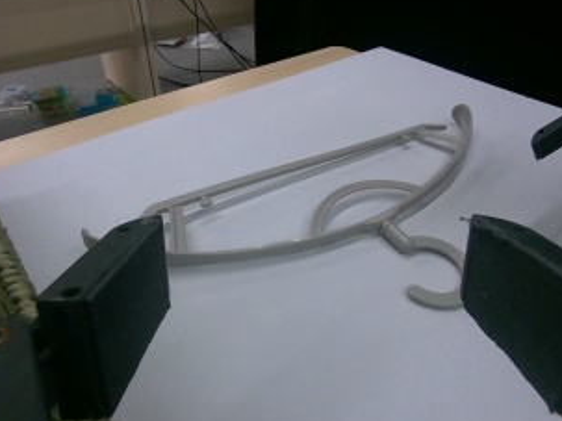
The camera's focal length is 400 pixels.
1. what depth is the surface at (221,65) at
222.9 centimetres
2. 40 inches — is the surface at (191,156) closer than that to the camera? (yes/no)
yes
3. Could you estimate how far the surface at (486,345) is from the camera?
25.5 centimetres
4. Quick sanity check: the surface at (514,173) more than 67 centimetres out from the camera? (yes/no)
no
